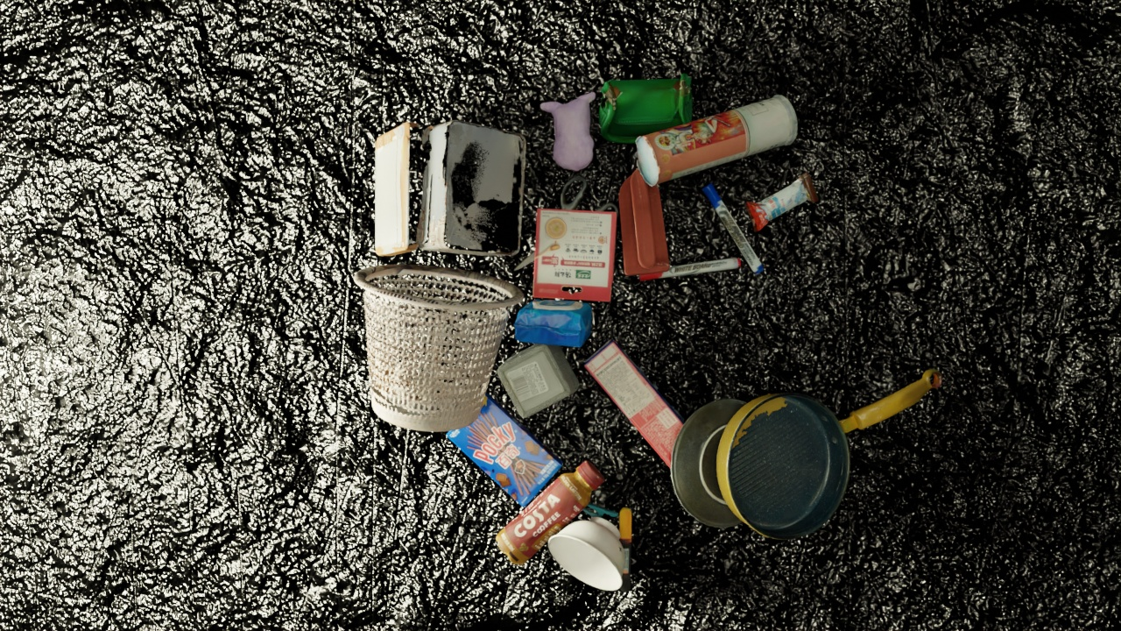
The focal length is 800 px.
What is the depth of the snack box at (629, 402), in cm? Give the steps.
Opposite edges: (597, 351), (674, 443)
Actual span across the view: about 17.2 cm
Span in the image = sqrt((674 - 597)^2 + (443 - 351)^2) = 120 px
Depth = focal length * actual span / span in the image = 800 * 17.2 / 120 = 114.7 cm
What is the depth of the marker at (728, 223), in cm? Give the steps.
Opposite edges: (706, 185), (760, 273)
Actual span across the view: about 14.8 cm
Span in the image = sqrt((760 - 706)^2 + (273 - 185)^2) = 103 px
Depth = focal length * actual span / span in the image = 800 * 14.8 / 103 = 115.0 cm
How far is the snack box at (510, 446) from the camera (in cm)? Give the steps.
Opposite edges: (449, 431), (528, 503)
Actual span across the view: about 15.7 cm
Span in the image = sqrt((528 - 449)^2 + (503 - 431)^2) = 107 px
Depth = focal length * actual span / span in the image = 800 * 15.7 / 107 = 117.4 cm
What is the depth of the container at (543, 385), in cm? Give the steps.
Opposite edges: (507, 393), (568, 361)
Actual span across the view: about 9.7 cm
Span in the image = sqrt((568 - 507)^2 + (393 - 361)^2) = 69 px
Depth = focal length * actual span / span in the image = 800 * 9.7 / 69 = 112.5 cm
